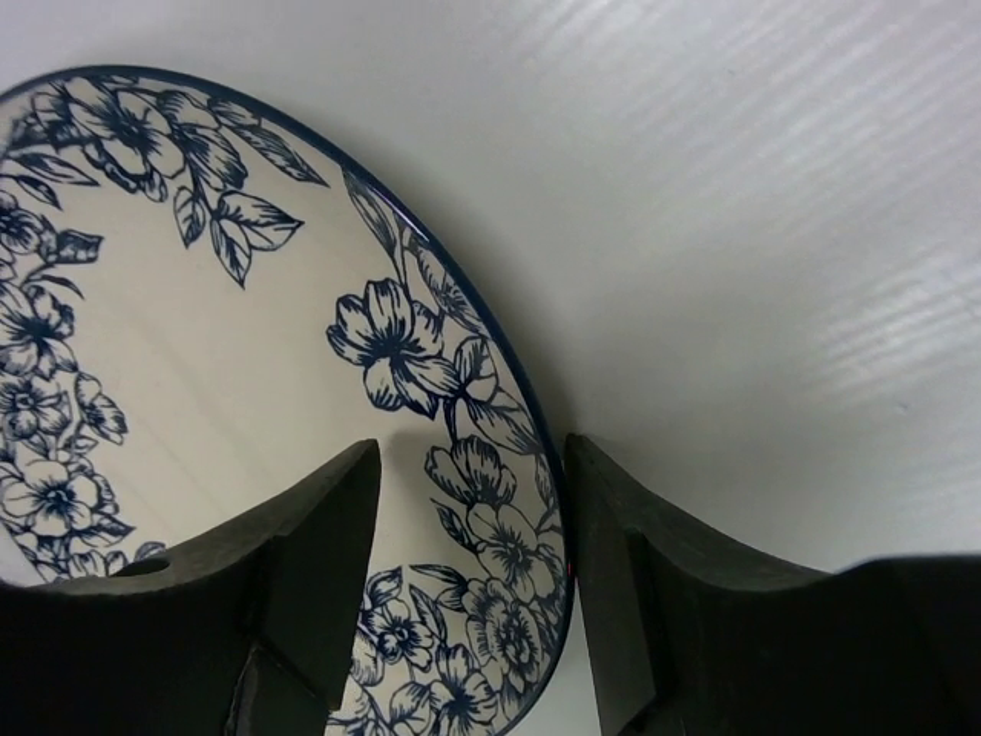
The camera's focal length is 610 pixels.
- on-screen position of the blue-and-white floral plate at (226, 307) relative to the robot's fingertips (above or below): above
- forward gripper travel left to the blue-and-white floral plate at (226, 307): 1.1 inches
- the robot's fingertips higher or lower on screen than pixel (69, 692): higher
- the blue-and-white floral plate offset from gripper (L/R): left by 2.4 inches
